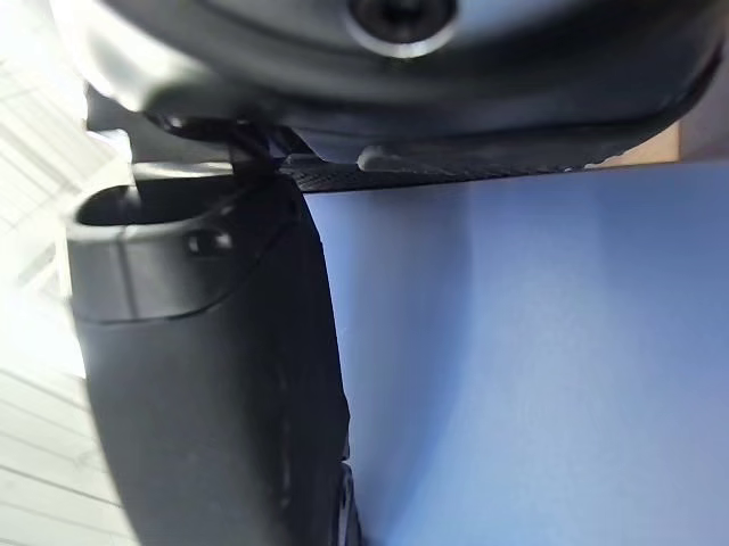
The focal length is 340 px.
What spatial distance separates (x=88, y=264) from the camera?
0.157ft

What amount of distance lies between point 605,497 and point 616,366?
27 mm

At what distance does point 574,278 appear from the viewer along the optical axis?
0.075 metres

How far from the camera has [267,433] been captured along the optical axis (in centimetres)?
5.9

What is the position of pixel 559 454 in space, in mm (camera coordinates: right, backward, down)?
(41, -75, 38)

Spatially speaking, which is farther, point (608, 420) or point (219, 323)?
point (608, 420)

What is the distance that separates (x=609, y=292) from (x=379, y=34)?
0.067 metres

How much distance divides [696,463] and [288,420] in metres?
0.077

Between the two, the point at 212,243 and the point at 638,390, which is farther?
the point at 638,390

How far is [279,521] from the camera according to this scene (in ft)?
0.207

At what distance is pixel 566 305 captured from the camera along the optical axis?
0.248 feet

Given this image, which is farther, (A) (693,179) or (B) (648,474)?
(A) (693,179)

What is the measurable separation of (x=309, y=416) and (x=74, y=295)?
4.5 centimetres

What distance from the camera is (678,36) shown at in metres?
0.040

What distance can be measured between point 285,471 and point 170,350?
3.1cm

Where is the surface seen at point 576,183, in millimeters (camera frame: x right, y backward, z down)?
(57, -97, -27)

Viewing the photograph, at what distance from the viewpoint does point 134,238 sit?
0.150 feet

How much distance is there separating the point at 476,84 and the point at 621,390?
0.067m

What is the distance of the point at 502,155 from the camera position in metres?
0.057

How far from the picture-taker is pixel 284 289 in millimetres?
60

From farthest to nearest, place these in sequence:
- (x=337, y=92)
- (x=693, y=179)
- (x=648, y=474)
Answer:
(x=693, y=179) > (x=648, y=474) > (x=337, y=92)

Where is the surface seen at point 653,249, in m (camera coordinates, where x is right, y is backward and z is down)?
(0.058, -0.070, -0.006)

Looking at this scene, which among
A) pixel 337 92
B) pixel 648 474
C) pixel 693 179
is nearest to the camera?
pixel 337 92
